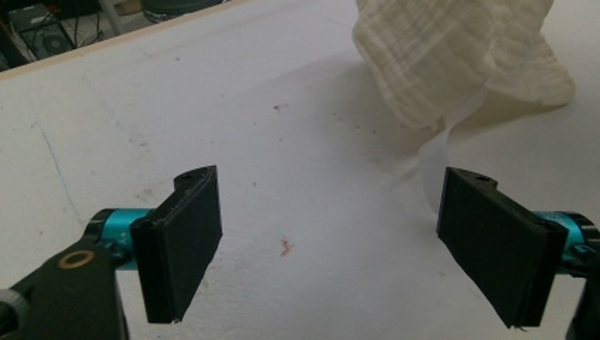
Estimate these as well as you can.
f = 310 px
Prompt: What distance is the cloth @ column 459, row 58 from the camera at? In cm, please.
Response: Close to 19.0 centimetres.

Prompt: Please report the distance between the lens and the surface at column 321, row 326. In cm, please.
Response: The camera is 15.2 centimetres from the surface at column 321, row 326.

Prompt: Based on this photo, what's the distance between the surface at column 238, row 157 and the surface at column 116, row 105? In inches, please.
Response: It comes to 5.8 inches.

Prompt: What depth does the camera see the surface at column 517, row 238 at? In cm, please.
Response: The surface at column 517, row 238 sits about 7.0 centimetres away.

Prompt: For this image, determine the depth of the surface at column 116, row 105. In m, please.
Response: About 0.290 metres from the camera.

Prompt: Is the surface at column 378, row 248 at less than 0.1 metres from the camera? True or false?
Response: False

